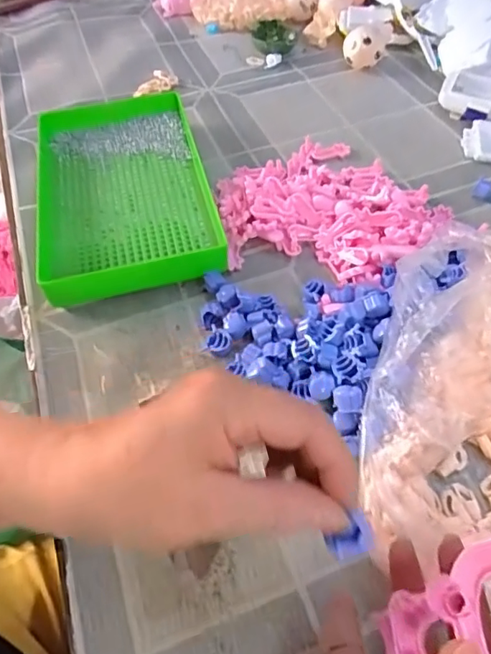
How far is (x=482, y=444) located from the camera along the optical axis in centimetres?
34.0

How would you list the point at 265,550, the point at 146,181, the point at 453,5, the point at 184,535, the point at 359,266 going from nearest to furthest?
the point at 184,535, the point at 265,550, the point at 359,266, the point at 146,181, the point at 453,5

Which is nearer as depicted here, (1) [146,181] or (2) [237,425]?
(2) [237,425]

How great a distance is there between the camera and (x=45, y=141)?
0.541 meters

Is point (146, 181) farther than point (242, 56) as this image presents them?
No

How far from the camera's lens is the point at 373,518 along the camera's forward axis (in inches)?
12.51

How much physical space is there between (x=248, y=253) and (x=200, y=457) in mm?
263

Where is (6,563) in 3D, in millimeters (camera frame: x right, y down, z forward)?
(-187, 182, 436)

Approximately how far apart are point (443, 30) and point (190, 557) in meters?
0.607

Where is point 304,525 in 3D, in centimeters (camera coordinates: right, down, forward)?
(2.5, 8.3, 23.5)

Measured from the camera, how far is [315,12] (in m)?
0.674

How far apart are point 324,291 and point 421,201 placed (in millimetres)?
135

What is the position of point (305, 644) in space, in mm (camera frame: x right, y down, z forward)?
(31, 162, 292)

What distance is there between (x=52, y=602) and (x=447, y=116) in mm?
581

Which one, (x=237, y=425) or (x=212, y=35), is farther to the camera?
(x=212, y=35)

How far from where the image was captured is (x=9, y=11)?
2.556 ft

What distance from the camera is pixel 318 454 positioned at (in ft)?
0.770

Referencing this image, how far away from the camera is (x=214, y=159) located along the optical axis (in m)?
0.543

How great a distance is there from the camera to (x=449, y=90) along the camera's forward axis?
0.540 metres

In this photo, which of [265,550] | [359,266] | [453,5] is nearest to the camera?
[265,550]

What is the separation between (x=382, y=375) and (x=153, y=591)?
177 mm

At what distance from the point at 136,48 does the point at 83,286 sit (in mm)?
436

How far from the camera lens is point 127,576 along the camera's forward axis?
0.313m
